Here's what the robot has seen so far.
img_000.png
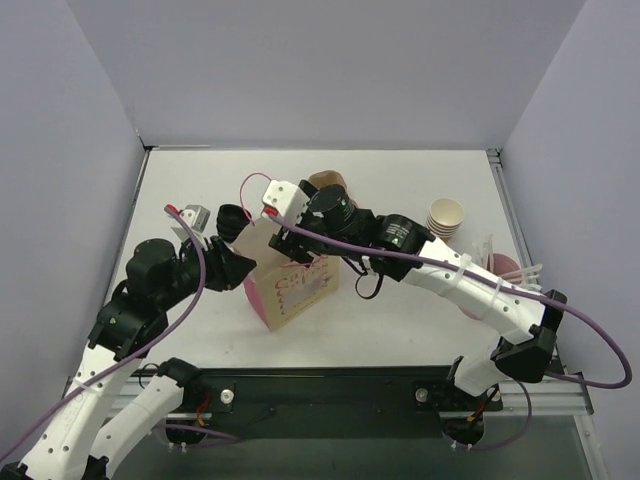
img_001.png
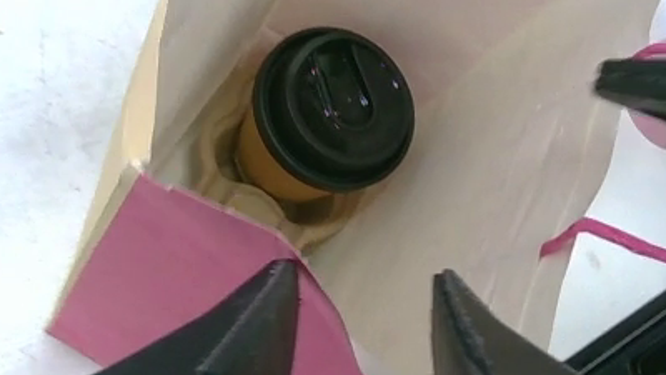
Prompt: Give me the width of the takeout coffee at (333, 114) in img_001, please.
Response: 8.4 cm

